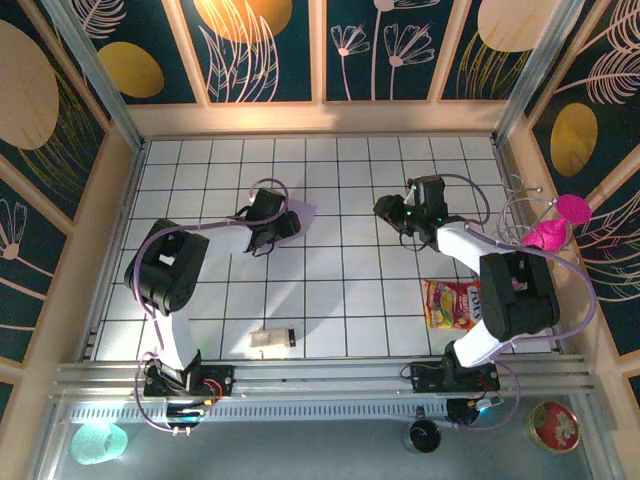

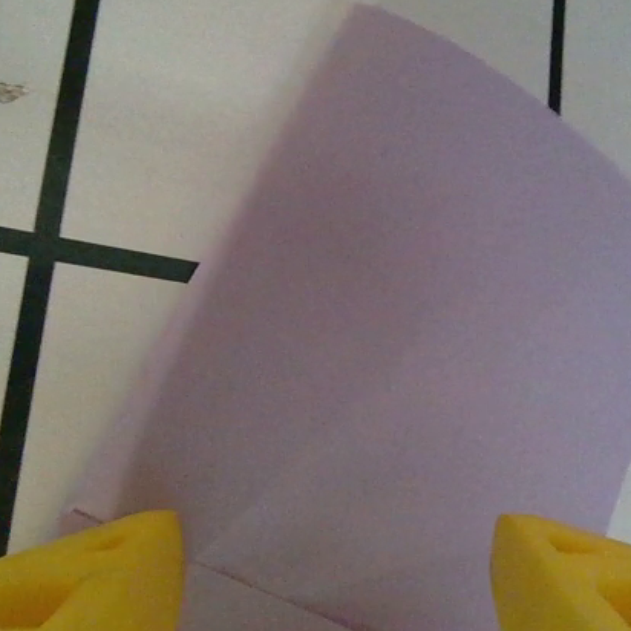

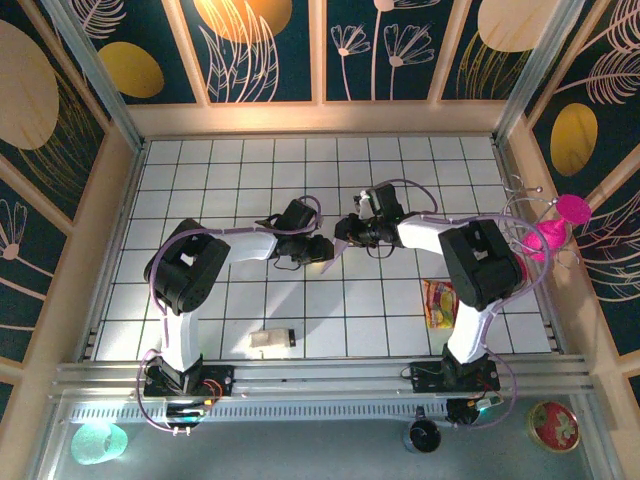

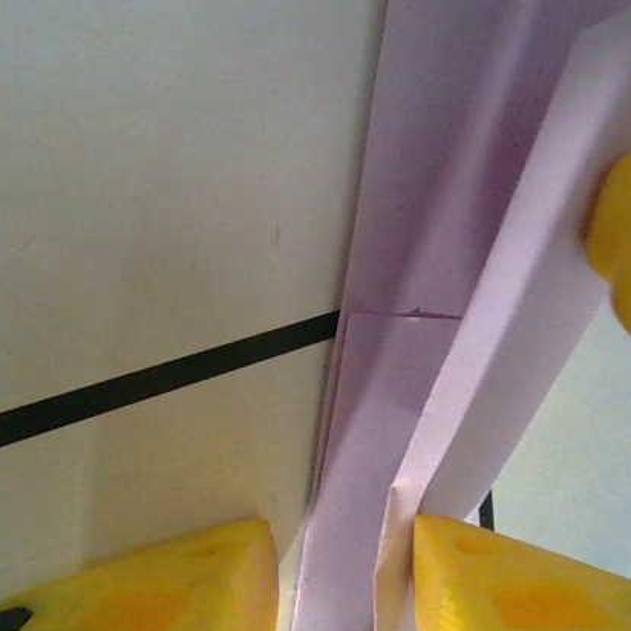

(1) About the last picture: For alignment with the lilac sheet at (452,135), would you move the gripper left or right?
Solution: right
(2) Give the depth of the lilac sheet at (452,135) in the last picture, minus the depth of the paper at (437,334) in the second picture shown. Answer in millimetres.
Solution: -24
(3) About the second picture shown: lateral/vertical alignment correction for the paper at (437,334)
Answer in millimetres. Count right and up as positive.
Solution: [+21, +16]
